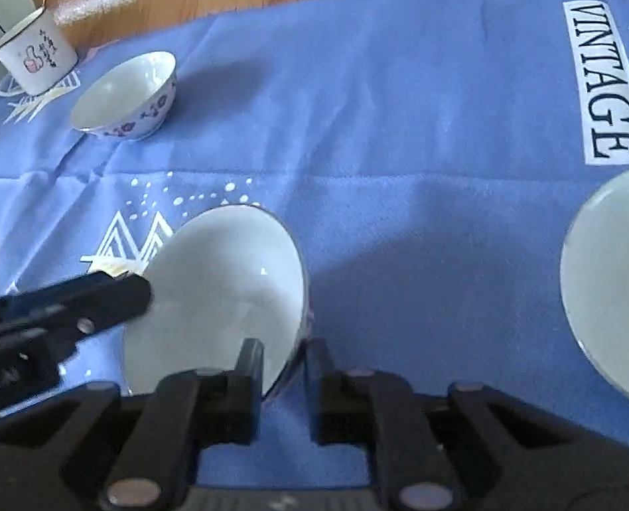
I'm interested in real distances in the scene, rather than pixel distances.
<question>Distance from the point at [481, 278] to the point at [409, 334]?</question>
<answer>Approximately 3.8 centimetres.</answer>
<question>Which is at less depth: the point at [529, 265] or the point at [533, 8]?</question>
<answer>The point at [529, 265].</answer>
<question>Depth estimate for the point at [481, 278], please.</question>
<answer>Approximately 19.5 centimetres.</answer>
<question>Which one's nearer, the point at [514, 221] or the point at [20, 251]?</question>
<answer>The point at [514, 221].</answer>
